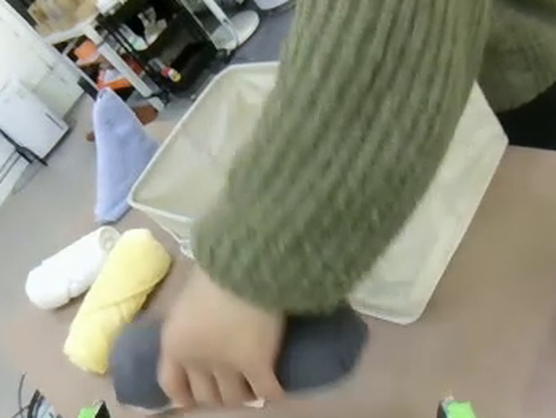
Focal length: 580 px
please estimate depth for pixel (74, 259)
96.9 centimetres, roughly.
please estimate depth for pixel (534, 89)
69.1 centimetres, roughly.
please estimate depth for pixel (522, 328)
53.5 centimetres, roughly.
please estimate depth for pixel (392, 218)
34.3 centimetres, roughly.
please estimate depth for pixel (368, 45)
31.4 centimetres, roughly.
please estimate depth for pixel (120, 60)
328.8 centimetres, roughly.
